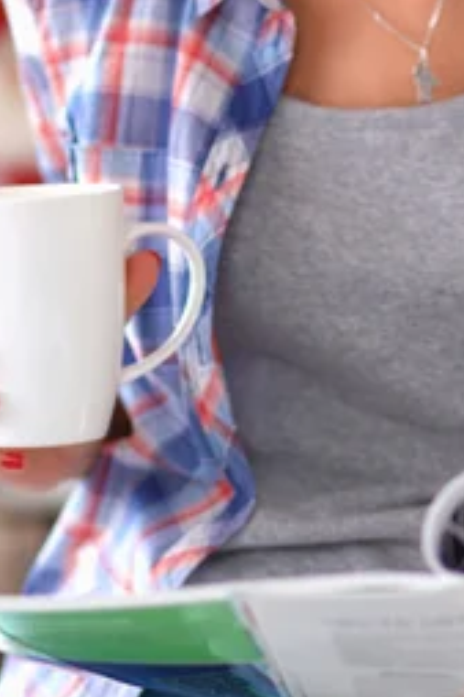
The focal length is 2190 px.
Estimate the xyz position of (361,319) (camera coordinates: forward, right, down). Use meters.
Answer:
(1.22, 0.07, -0.02)

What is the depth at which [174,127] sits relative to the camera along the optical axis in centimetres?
127

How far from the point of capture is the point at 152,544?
49.8 inches

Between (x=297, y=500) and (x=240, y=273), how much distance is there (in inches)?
5.3

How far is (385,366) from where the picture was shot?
123cm

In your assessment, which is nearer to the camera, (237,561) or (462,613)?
(462,613)

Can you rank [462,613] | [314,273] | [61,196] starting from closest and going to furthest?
1. [462,613]
2. [61,196]
3. [314,273]

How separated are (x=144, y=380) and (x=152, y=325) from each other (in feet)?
0.12

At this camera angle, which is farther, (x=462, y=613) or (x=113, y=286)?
(x=113, y=286)

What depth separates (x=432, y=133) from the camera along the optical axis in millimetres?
1208

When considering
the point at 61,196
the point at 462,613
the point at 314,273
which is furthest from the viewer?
the point at 314,273

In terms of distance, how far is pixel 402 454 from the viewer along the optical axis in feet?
4.08

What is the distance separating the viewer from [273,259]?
124cm

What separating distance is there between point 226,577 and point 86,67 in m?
0.32

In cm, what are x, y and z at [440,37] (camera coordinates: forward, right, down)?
(126, 12, -18)

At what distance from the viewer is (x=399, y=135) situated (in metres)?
1.21

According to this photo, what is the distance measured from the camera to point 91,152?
1.30 metres

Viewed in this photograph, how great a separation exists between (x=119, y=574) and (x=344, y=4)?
1.18 ft

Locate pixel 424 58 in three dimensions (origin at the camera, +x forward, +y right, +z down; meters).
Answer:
(1.25, 0.11, -0.17)

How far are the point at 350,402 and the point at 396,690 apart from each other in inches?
12.8

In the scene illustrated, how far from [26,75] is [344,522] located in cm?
37

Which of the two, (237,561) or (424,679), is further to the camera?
(237,561)

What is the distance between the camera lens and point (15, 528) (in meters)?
2.20
